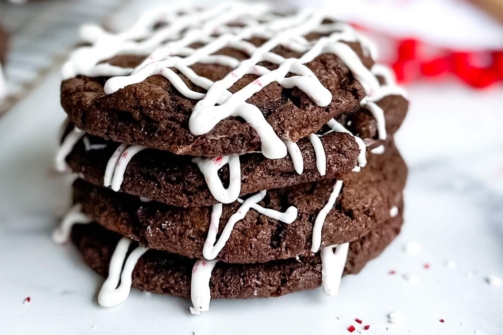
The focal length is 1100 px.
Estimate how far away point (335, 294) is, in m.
0.274
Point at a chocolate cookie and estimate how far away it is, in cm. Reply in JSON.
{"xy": [226, 169], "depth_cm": 26.1}
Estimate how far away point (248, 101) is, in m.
0.259
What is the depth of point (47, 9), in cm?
43.0
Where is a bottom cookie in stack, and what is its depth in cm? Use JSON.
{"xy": [250, 240], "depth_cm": 26.6}
